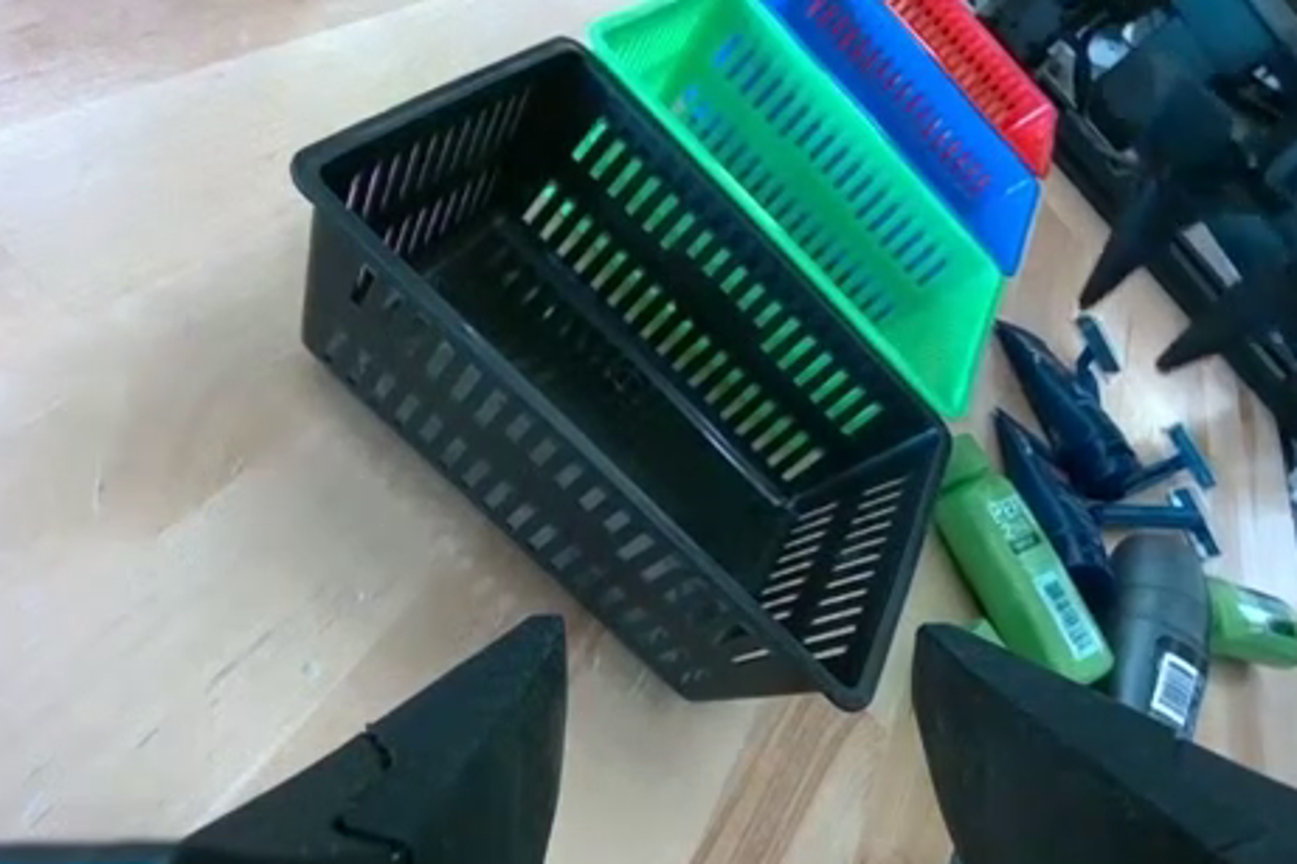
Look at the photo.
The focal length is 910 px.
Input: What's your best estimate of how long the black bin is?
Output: Best guess, 0.160 meters.
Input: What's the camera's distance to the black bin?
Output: Estimated at 0.271 meters.
